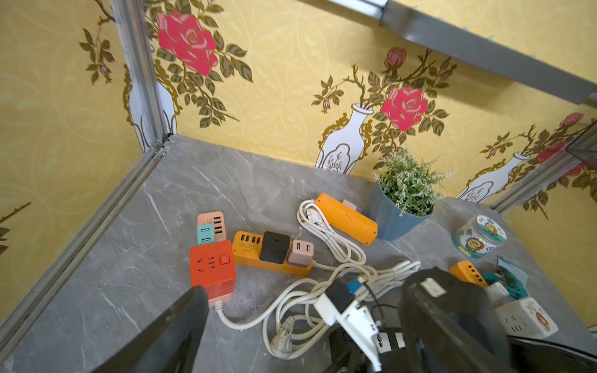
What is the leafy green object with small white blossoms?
A potted plant

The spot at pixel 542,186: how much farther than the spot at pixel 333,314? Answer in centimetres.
about 44 centimeters

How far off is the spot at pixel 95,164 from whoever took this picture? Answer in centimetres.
about 42 centimeters

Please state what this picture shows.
The picture shows a grey surface holding power strips, a coiled white cable, a potted plant and other small items, with dark gripper parts in the foreground.

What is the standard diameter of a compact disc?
12 centimetres

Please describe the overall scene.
Several electrical items and a tangle of white cable lie on a grey, marble-patterned surface beside a plant. Behind them, yellow wallpaper is decorated with flowers and white vases, and metal framing runs along the edges. Blurred dark parts of a gripper appear in the foreground.

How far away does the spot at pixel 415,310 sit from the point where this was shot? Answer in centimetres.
about 8 centimeters

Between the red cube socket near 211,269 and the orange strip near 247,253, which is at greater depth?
the orange strip

